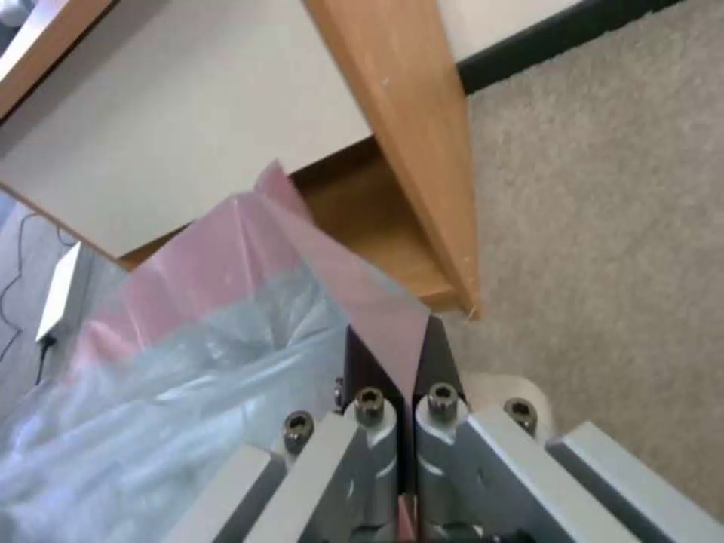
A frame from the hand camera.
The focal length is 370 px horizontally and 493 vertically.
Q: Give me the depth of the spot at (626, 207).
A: The depth is 17.9 in.
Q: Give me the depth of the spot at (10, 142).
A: The depth is 13.2 in.
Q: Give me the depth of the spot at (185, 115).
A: The depth is 12.3 in.
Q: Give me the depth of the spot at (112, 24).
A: The depth is 9.9 in.
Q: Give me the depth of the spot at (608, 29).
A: The depth is 21.8 in.
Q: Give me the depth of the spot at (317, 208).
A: The depth is 24.8 in.
